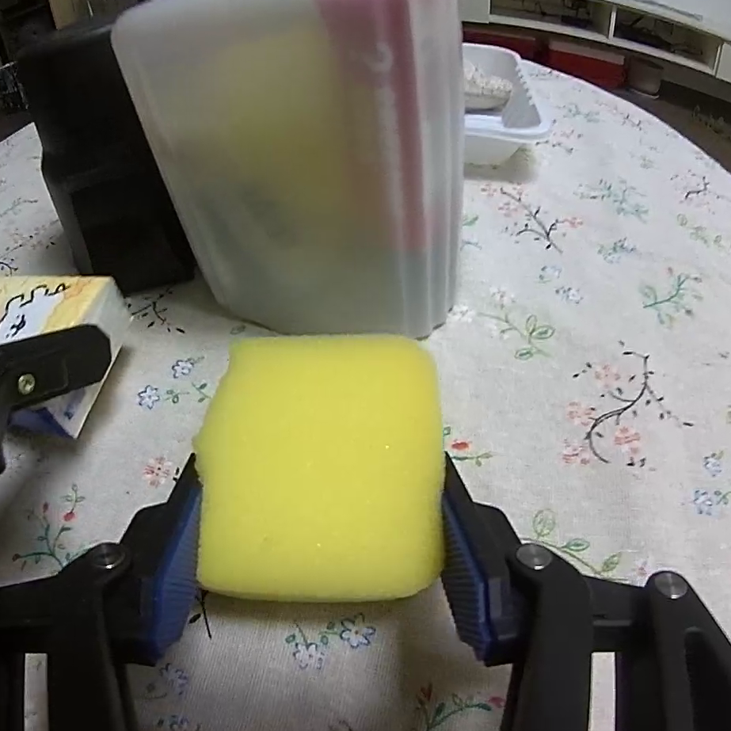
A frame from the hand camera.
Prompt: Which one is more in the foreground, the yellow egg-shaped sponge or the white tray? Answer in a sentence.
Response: From the camera's viewpoint, the closer of the yellow egg-shaped sponge and the white tray is the yellow egg-shaped sponge.

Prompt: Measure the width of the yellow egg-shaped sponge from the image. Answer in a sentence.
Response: The width across the yellow egg-shaped sponge works out to 0.054 meters.

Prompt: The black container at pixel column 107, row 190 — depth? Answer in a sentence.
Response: The z-distance from the camera to the black container at pixel column 107, row 190 is 0.172 meters.

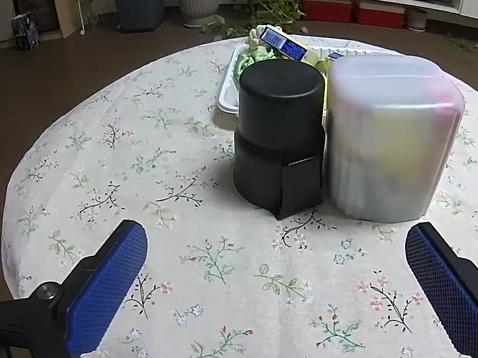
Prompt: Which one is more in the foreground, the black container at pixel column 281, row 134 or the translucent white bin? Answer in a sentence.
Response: From the camera's viewpoint, the closer of the black container at pixel column 281, row 134 and the translucent white bin is the translucent white bin.

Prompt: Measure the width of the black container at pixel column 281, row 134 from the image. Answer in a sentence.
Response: The width across the black container at pixel column 281, row 134 works out to 0.075 meters.

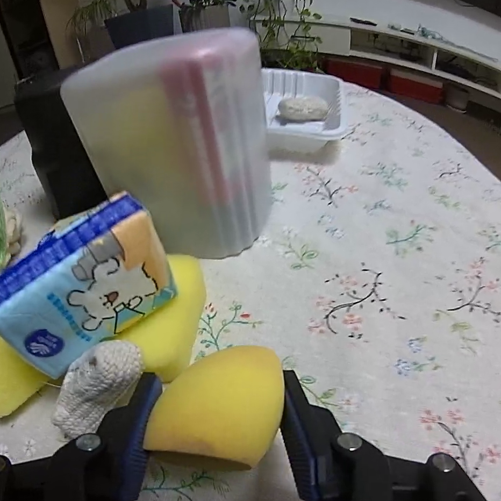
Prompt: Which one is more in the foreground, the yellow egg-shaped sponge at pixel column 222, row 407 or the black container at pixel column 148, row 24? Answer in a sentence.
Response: From the camera's viewpoint, the closer of the yellow egg-shaped sponge at pixel column 222, row 407 and the black container at pixel column 148, row 24 is the yellow egg-shaped sponge.

